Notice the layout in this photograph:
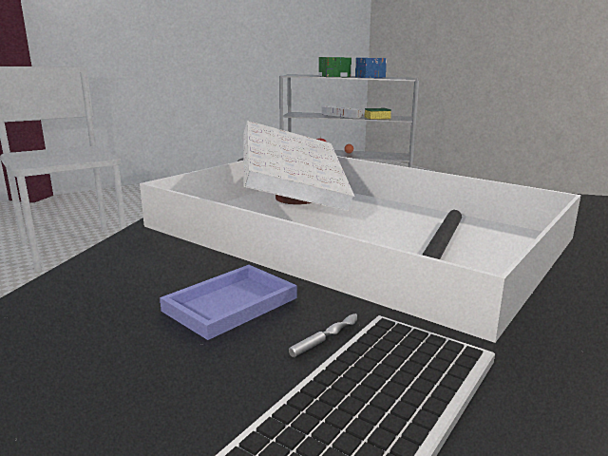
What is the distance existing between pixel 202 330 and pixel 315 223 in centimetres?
38.2

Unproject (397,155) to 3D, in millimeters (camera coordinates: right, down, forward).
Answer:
(424, -329, 2283)

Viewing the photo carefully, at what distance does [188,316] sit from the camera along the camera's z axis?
0.558m

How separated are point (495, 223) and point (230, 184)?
506 mm

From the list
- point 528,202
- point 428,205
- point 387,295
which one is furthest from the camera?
point 428,205

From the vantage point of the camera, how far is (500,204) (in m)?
0.884

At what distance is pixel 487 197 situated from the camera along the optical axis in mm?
894

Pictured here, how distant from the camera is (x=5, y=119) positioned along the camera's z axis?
7.981 ft

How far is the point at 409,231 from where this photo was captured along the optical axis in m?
0.849

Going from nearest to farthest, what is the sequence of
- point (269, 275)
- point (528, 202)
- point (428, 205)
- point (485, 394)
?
1. point (485, 394)
2. point (269, 275)
3. point (528, 202)
4. point (428, 205)

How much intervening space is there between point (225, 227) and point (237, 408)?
0.353m

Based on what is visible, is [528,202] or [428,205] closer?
[528,202]

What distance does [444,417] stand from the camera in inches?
15.87

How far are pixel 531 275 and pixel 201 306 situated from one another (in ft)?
1.318

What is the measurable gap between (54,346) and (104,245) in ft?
0.929

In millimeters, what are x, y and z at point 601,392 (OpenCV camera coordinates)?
(272, 151, 450)

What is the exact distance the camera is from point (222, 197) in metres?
1.000

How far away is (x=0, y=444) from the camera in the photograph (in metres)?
0.405

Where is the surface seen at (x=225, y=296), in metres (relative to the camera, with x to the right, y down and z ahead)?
(-0.095, 0.084, 0.627)

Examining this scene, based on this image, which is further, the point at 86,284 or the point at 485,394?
the point at 86,284

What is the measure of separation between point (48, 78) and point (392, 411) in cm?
258.5

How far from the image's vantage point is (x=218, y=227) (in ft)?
2.490
